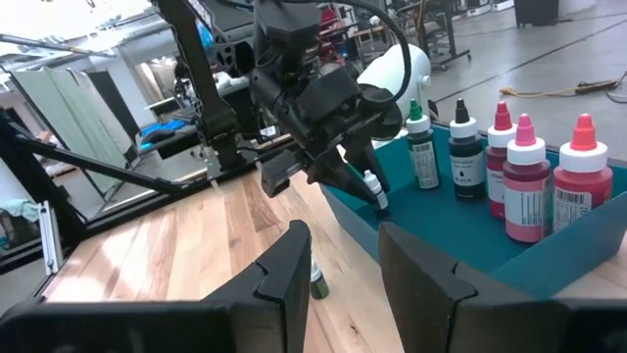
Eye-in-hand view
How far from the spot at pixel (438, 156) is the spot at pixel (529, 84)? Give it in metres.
Roughly 3.494 metres in a straight line.
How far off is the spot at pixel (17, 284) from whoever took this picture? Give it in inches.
I'd say 22.5 inches.
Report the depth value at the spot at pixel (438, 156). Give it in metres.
Looks like 0.450 metres.
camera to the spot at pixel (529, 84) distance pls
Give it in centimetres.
The spot at pixel (529, 84) sits about 317.9 centimetres away.
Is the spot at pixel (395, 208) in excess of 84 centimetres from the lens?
No.
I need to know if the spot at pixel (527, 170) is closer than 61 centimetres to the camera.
Yes.
